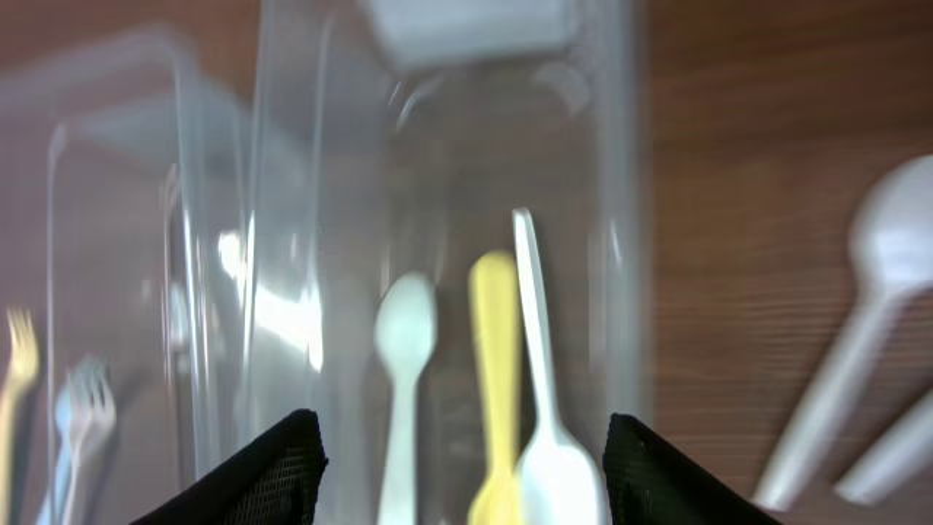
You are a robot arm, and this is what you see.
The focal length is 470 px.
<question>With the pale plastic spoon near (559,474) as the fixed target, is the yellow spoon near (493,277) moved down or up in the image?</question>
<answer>down</answer>
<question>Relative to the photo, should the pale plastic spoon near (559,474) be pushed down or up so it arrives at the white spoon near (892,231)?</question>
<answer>up</answer>
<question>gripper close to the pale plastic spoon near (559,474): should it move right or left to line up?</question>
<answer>right</answer>
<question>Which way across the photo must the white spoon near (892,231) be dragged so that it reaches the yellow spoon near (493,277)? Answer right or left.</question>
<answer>left</answer>
